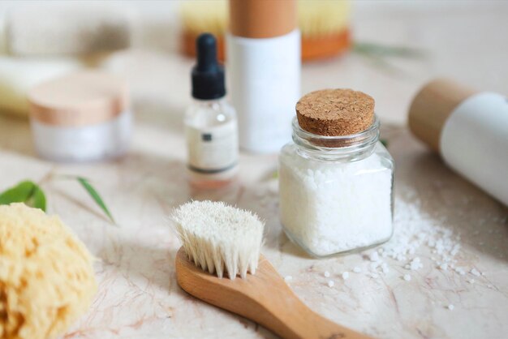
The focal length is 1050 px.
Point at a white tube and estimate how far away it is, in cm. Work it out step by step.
Position in the image: (264, 87)
Edges: (264, 151), (265, 39)
Span in pixels = sqrt((265 - 264)^2 + (151 - 39)^2) = 112 px
True span: about 7.4 cm
Distance from the camera = focal length * true span / span in pixels = 1050 * 7.4 / 112 = 69.4 cm
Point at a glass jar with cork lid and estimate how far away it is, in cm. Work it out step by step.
Position in the image: (336, 175)
Edges: (334, 89), (336, 253)
Span in pixels = sqrt((336 - 334)^2 + (253 - 89)^2) = 164 px
True span: about 9.0 cm
Distance from the camera = focal length * true span / span in pixels = 1050 * 9.0 / 164 = 57.6 cm
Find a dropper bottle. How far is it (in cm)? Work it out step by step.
Position in the image: (211, 122)
Edges: (206, 33), (214, 187)
Span in pixels = sqrt((214 - 206)^2 + (187 - 33)^2) = 154 px
True span: about 9.6 cm
Distance from the camera = focal length * true span / span in pixels = 1050 * 9.6 / 154 = 65.5 cm
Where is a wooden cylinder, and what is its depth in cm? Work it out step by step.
Position in the image: (435, 109)
Edges: (417, 137), (453, 81)
Span in pixels = sqrt((453 - 417)^2 + (137 - 81)^2) = 67 px
True span: about 4.2 cm
Distance from the camera = focal length * true span / span in pixels = 1050 * 4.2 / 67 = 65.8 cm
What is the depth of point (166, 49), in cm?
89.6
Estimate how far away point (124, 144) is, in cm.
70.8
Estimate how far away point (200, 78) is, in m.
0.64
